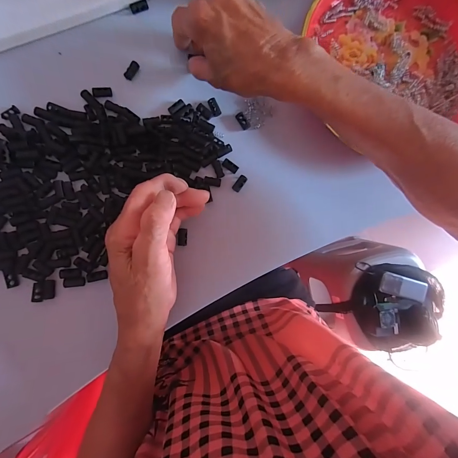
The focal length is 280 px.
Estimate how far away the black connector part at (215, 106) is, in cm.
30.1
